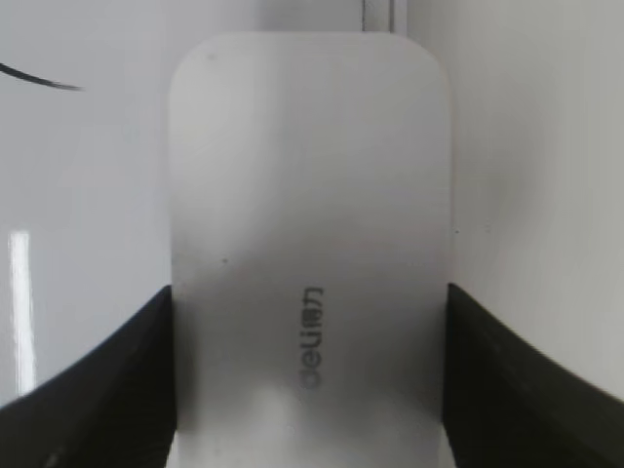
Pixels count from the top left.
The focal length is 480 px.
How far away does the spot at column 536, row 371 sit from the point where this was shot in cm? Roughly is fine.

8

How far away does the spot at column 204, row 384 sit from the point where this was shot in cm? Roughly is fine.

10

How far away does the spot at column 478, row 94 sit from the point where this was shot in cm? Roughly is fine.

20

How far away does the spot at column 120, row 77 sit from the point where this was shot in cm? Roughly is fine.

20

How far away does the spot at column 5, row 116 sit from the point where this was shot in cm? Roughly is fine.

21

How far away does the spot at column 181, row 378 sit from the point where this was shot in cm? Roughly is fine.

10

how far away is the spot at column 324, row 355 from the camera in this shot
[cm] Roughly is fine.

10

